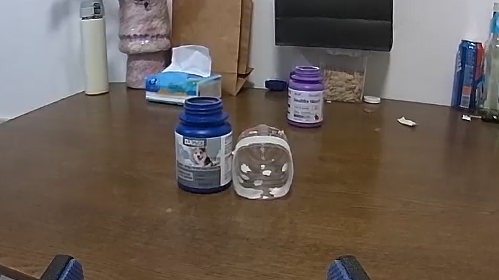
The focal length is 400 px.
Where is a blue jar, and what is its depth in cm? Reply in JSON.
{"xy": [203, 144], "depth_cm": 42.2}
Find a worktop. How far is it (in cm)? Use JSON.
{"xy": [408, 231], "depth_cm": 34.9}
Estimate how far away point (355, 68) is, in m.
0.818
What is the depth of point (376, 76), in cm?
89.5
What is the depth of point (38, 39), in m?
1.194
